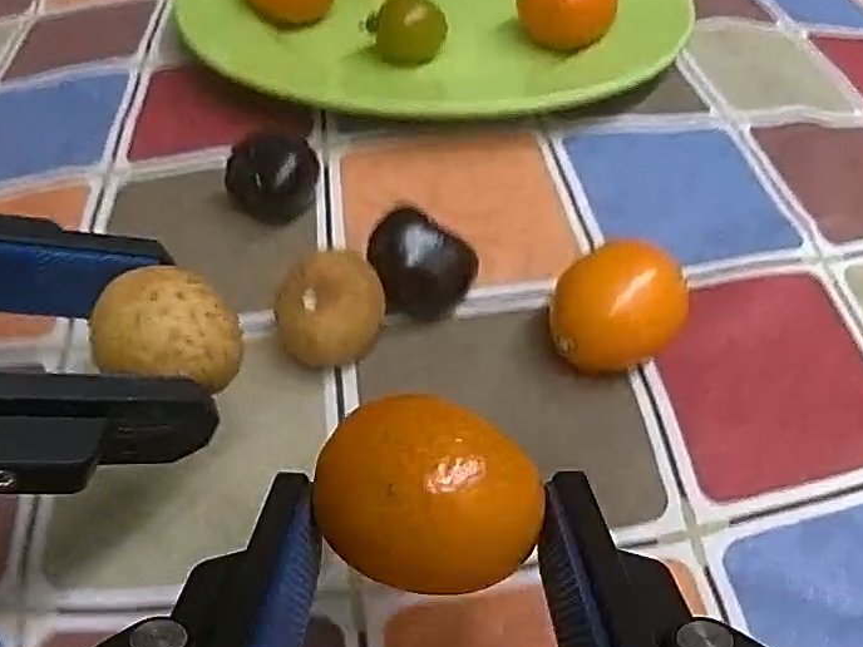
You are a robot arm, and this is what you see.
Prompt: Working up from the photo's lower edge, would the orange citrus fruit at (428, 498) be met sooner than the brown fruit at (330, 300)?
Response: Yes.

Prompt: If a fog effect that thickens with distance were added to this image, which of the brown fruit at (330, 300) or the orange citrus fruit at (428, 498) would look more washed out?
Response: The brown fruit.

